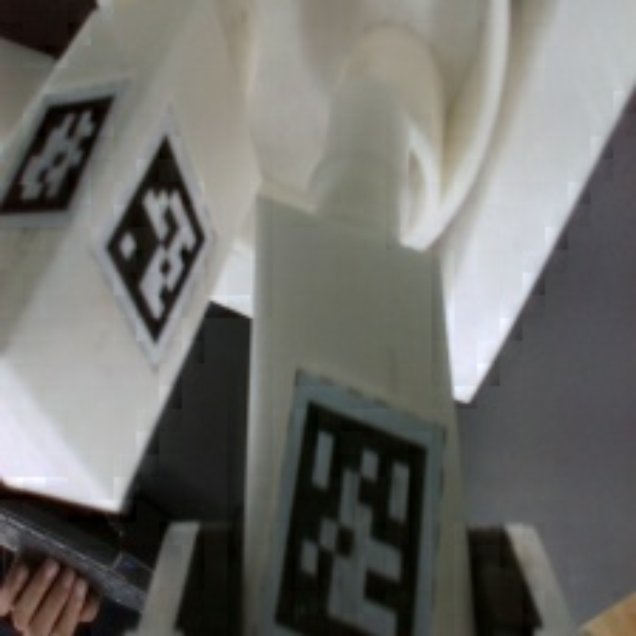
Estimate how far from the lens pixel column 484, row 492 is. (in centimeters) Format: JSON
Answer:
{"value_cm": 25.7}
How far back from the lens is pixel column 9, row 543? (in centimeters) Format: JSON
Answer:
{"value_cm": 50.5}
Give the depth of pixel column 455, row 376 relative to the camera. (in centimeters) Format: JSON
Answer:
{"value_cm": 16.0}
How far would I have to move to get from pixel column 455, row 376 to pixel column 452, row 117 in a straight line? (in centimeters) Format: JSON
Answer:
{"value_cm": 5.8}
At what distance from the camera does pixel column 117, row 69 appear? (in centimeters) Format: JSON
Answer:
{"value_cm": 10.1}
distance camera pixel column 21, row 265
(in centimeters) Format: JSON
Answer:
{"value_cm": 8.4}
